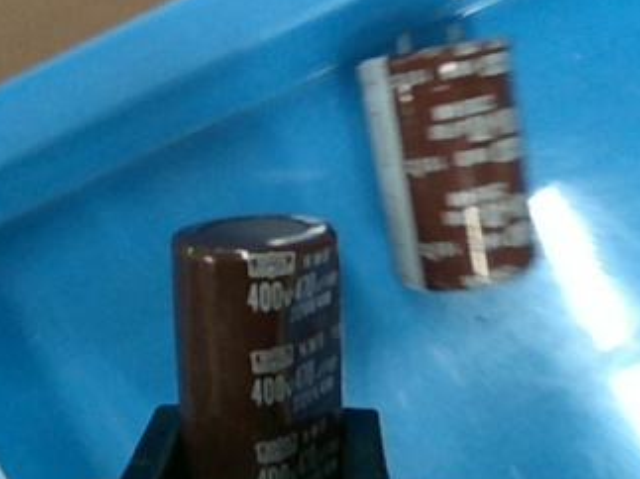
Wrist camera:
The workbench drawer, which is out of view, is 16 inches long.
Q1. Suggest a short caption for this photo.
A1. Brown capacitors and a blue tray

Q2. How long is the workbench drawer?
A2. The workbench drawer is 16 inches long.

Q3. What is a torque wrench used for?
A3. It is used to tighten a bolt or nut to a set amount of turning force.

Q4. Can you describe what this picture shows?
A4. A brown cylindrical capacitor is held between dark gripper fingers above a shiny blue tray, where another one with metal pins lies on its side.

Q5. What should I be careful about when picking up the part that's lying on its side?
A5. Avoid bending its metal pins

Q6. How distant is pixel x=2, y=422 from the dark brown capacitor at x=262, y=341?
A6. Approx. 9.7 cm

